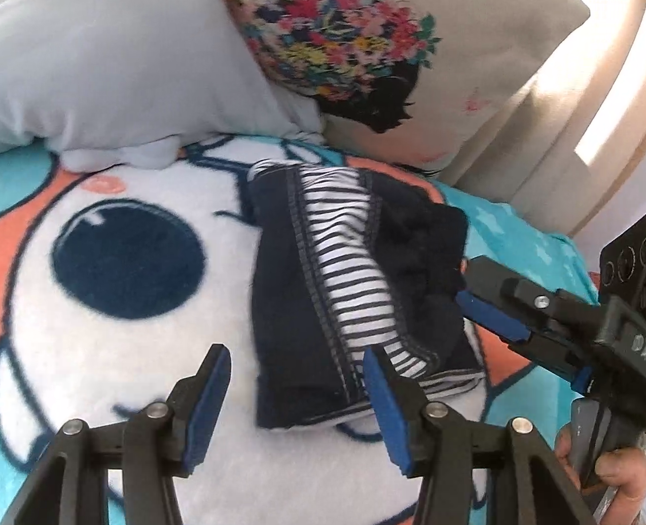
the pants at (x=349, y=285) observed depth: 140 mm
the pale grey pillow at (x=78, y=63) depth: 117 mm
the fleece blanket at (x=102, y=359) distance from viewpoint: 110 mm
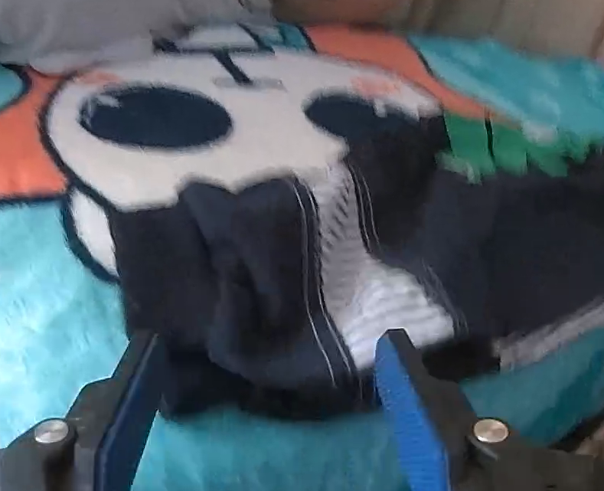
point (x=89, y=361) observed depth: 166 mm
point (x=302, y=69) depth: 388 mm
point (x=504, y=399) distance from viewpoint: 217 mm
